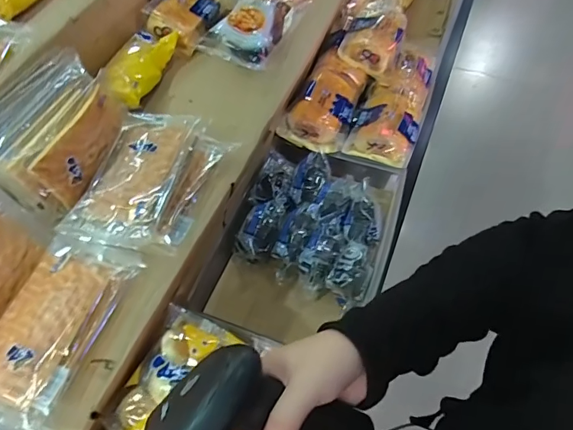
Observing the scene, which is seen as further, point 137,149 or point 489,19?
point 489,19

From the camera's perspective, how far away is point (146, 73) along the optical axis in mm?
562

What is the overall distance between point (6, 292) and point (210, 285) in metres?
0.24

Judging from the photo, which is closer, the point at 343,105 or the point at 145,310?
the point at 145,310

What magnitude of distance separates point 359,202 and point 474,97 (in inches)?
67.39

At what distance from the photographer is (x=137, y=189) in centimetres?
42.9

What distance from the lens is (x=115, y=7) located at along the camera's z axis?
1.849ft

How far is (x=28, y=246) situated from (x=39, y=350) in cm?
10.9

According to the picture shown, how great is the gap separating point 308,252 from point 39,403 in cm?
33.6

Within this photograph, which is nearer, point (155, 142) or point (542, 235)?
point (542, 235)

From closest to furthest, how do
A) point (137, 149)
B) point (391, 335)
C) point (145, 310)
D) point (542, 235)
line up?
point (391, 335)
point (542, 235)
point (145, 310)
point (137, 149)

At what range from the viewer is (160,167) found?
453 mm

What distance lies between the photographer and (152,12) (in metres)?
0.59

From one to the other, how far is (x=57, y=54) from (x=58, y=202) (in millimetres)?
161

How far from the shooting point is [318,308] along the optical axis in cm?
59.4

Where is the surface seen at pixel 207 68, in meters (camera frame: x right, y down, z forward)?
(-0.103, -0.189, 0.568)

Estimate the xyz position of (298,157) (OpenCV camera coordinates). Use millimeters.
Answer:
(18, -88, 671)

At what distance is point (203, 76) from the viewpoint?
1.850 feet

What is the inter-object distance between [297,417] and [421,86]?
58.4 centimetres

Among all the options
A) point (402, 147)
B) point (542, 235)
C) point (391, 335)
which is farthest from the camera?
point (402, 147)

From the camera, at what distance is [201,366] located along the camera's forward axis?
0.957ft

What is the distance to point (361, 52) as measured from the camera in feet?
2.26

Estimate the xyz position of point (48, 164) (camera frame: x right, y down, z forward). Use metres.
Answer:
(-0.230, -0.048, 0.421)
